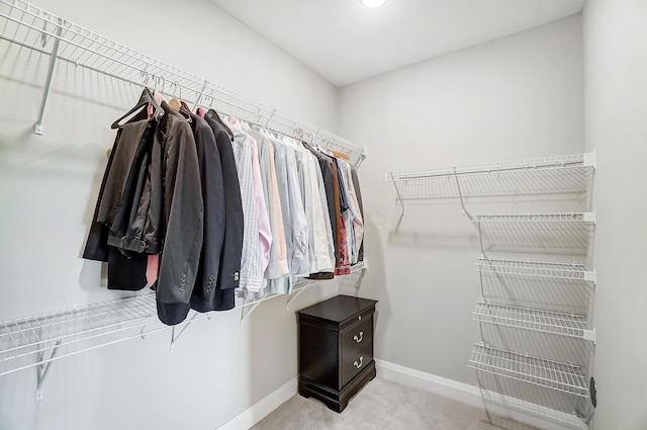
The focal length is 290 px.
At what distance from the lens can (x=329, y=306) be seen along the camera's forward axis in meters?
2.42

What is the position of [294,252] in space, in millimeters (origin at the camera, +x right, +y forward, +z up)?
(-147, 1483, -191)

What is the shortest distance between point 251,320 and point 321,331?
0.53 m

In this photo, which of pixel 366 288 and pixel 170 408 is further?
pixel 366 288

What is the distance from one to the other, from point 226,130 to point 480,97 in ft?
6.08

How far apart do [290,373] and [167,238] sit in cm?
172

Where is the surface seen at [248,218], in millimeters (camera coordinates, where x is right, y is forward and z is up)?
(-330, 1271, -13)

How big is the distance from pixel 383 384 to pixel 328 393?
56cm

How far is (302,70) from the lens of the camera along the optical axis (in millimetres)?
2432

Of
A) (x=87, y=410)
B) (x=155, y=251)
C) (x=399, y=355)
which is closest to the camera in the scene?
(x=155, y=251)

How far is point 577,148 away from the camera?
1.81 metres

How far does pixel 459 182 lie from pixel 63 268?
2.37 meters

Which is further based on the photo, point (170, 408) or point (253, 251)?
point (170, 408)

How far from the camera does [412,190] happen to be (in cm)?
242

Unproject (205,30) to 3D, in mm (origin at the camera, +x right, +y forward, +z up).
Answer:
(-687, 1690, 1073)

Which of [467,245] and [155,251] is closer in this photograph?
[155,251]

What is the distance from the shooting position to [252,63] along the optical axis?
1.98 metres

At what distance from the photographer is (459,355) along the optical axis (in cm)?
217

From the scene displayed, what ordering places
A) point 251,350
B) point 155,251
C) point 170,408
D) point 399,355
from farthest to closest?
point 399,355 > point 251,350 > point 170,408 > point 155,251

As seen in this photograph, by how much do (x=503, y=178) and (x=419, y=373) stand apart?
5.37ft

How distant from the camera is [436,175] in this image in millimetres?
2227

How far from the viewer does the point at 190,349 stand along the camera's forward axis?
5.17ft

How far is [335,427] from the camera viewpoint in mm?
1852
